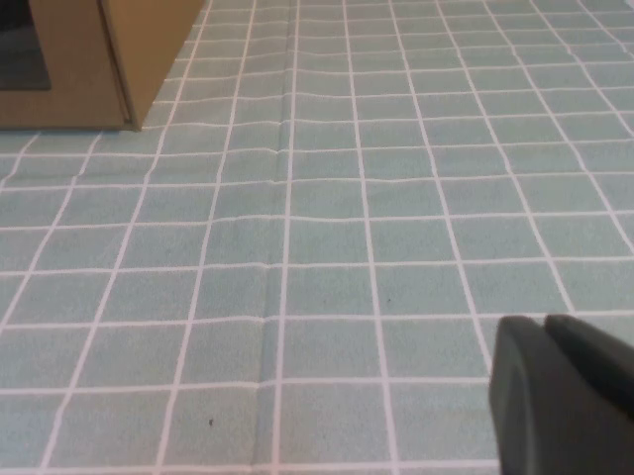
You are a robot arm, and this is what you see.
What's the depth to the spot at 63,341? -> Approx. 29.7 centimetres
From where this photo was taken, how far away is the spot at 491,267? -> Approx. 32.2 centimetres
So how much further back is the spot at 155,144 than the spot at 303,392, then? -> Approx. 16.2 centimetres
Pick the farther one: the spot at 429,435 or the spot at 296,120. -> The spot at 296,120
